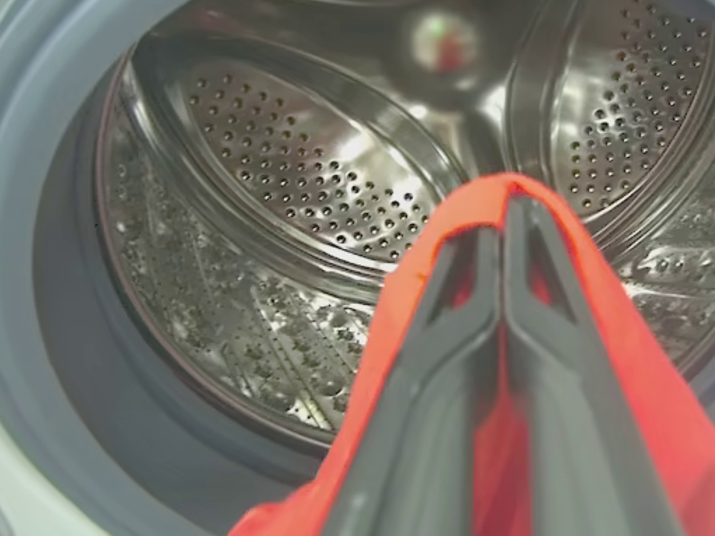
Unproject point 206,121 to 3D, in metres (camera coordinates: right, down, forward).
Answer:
(-0.133, -0.133, 0.650)

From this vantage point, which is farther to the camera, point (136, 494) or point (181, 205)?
point (181, 205)

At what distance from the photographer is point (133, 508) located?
1.020 feet

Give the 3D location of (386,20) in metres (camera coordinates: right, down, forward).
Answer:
(0.022, -0.204, 0.557)

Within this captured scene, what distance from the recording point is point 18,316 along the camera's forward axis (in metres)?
0.261

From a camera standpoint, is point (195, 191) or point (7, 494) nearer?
point (7, 494)

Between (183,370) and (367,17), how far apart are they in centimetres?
32.2

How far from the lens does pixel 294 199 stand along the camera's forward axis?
682mm

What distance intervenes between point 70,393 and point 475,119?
414 mm

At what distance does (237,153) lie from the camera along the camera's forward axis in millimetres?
664

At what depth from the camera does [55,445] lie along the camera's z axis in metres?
0.293

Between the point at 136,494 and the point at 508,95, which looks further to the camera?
the point at 508,95

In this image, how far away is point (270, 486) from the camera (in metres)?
0.370

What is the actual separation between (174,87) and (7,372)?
40.9cm

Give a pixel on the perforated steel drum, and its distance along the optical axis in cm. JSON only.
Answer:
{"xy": [295, 154], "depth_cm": 65.8}

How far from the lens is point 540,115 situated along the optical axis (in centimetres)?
59.2

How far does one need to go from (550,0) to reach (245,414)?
390 millimetres

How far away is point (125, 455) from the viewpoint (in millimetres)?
309
